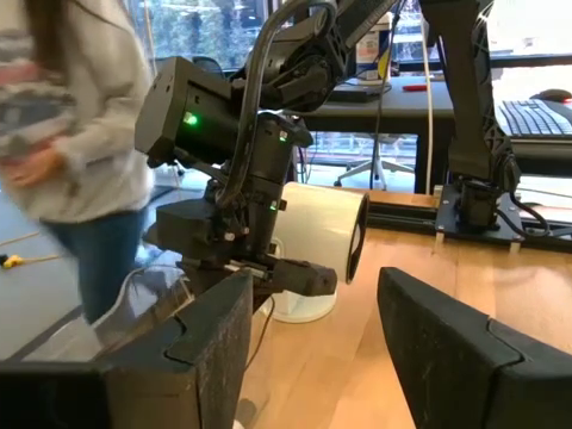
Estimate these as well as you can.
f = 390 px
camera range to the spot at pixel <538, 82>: 293.5 centimeters
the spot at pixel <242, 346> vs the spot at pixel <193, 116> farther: the spot at pixel <193, 116>
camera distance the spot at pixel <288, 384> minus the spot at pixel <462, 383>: 33.2 centimeters
